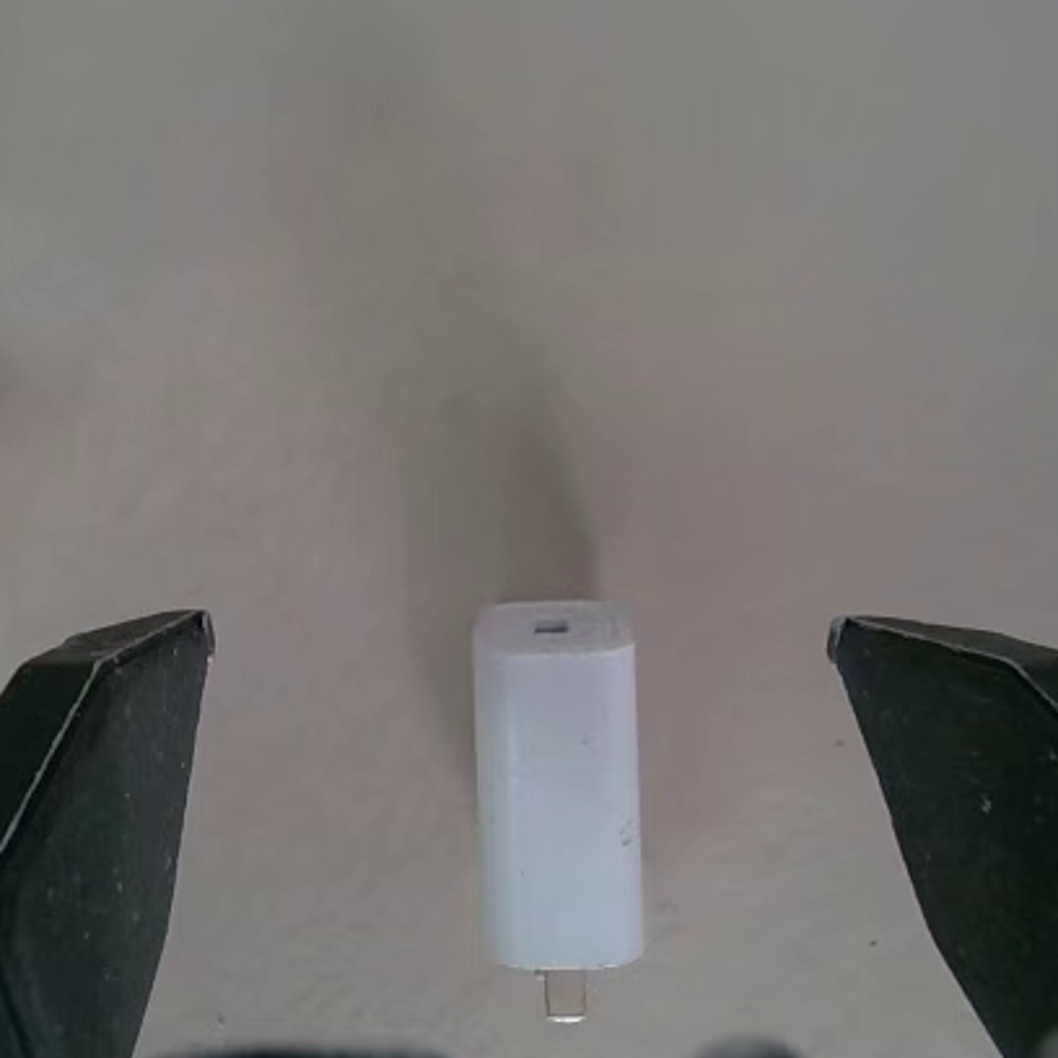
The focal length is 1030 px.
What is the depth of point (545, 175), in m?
0.163
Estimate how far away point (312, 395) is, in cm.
17.0
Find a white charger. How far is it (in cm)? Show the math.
Location: (553, 662)
Opposite edges: (481, 814), (639, 808)
Apparent span = √((639 - 481)² + (814 - 808)²) = 158 px
True span ≈ 2.2 cm
Depth = focal length · true span / apparent span = 1030 · 2.2 / 158 = 14.3 cm
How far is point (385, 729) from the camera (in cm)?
17.5
